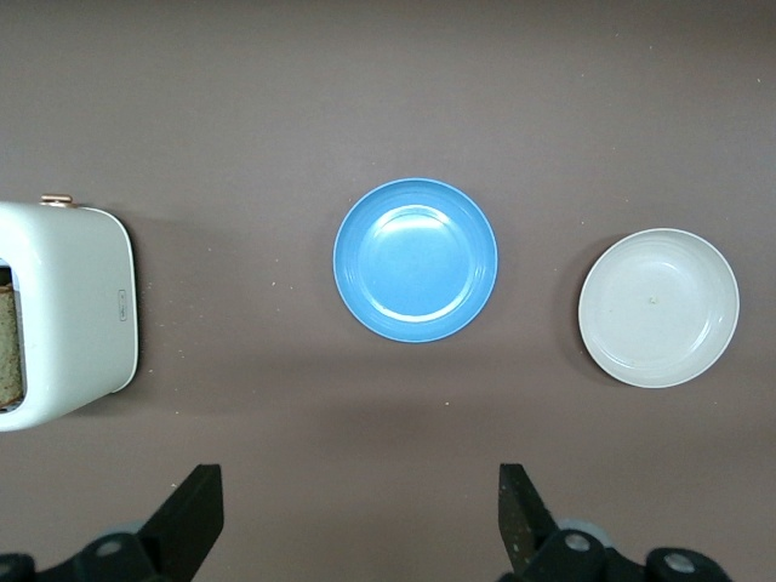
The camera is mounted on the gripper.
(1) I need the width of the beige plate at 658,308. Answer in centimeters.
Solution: 19.9 cm
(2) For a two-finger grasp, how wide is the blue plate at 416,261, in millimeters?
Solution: Around 199 mm, I'd say.
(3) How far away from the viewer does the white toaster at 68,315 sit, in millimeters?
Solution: Maybe 465 mm.
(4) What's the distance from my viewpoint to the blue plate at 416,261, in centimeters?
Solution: The camera is 58.6 cm from the blue plate at 416,261.
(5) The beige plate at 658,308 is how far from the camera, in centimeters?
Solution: Close to 59.1 cm.
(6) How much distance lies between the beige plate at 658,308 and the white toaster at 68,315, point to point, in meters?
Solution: Roughly 0.673 m.
